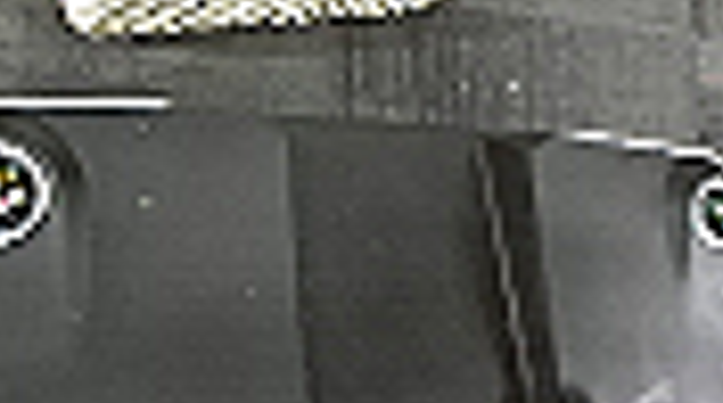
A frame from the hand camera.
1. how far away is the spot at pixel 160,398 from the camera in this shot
It's 15.9 inches away.
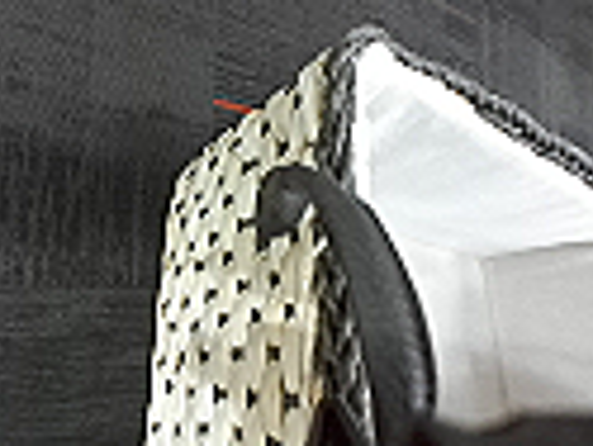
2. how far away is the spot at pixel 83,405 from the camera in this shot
It's 18.0 inches away.
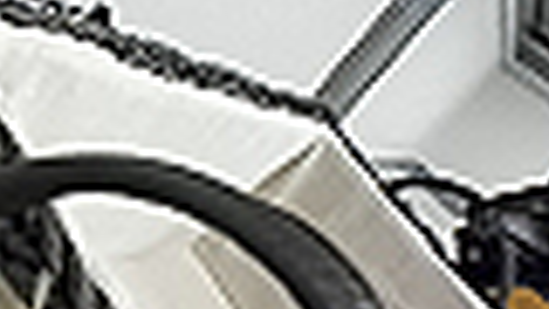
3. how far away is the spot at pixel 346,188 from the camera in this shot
It's 18.8 inches away.
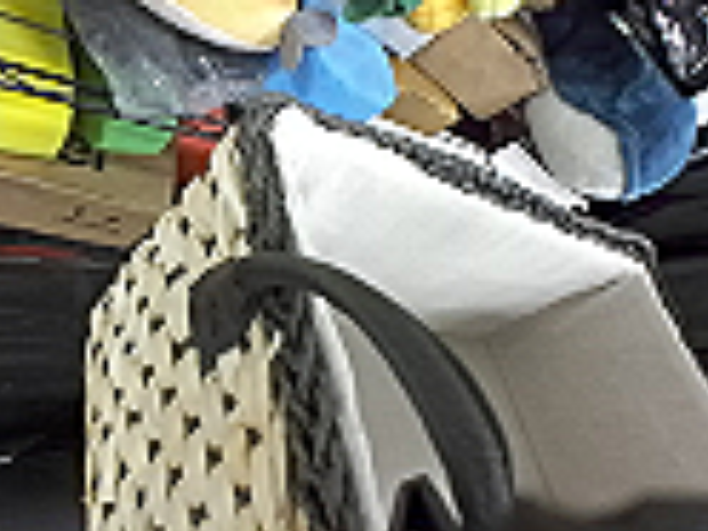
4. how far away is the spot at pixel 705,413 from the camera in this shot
It's 14.3 inches away.
